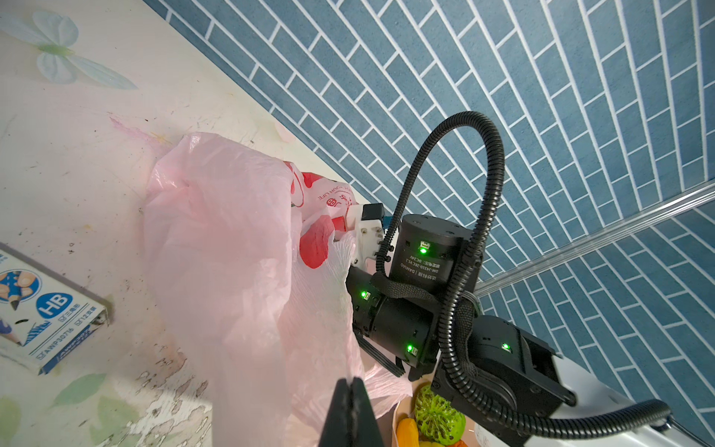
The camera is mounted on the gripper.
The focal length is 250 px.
Operator: Please report the distance between the lens and point [602, 291]. No need to be exact.
Robot: around 704 millimeters
Operator: Give me the depth of point [571, 327]. No need to be exact.
Robot: around 723 millimeters
Operator: What's the distance from my viewpoint to point [185, 18]? No need to be exact.
Robot: around 456 millimeters
